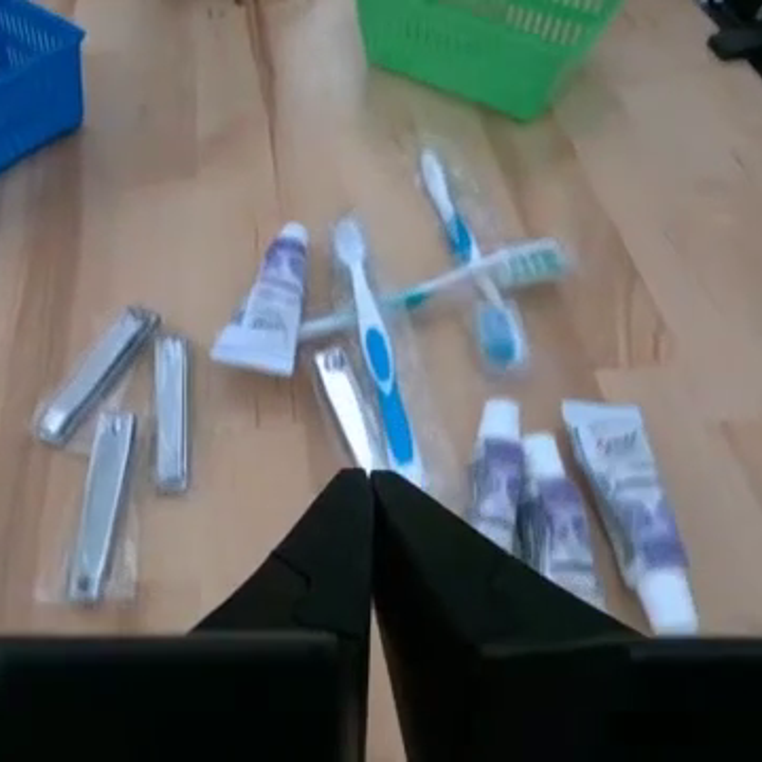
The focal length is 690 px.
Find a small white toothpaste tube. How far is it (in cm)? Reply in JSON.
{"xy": [606, 426], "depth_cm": 29.2}
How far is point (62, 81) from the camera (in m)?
0.406
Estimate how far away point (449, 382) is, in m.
0.321
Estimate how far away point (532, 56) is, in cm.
39.8
